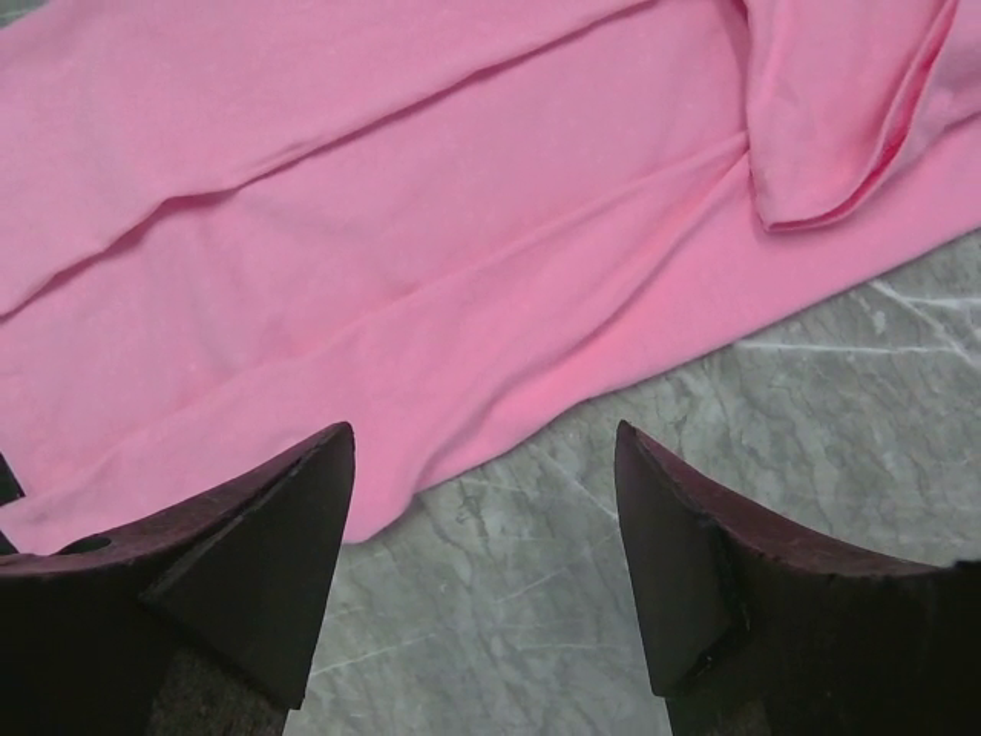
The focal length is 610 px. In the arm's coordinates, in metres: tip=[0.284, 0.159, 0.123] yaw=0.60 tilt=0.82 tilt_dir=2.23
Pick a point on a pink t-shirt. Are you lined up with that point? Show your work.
Pink t-shirt: at (431, 223)
Spot straight below the gripper: (510, 392)
Gap right in the image ≈ -0.034 m
Gap up in the image ≈ 0.072 m
Image right, in the arm's axes = (cos(yaw), sin(yaw)) = (cos(0.60), sin(0.60)) = (0.825, 0.565)
Image up, in the arm's axes = (-sin(yaw), cos(yaw)) = (-0.565, 0.825)
Move = gap right · image right + gap up · image up = -0.034 · (0.825, 0.565) + 0.072 · (-0.565, 0.825) = (-0.069, 0.040) m
New position = tip + move = (0.284, 0.159) + (-0.069, 0.040) = (0.215, 0.199) m
Length of the move = √((-0.069)² + 0.040²) = 0.080 m
Lined up (within 0.02 m)? 0.080 ≥ 0.02, so no
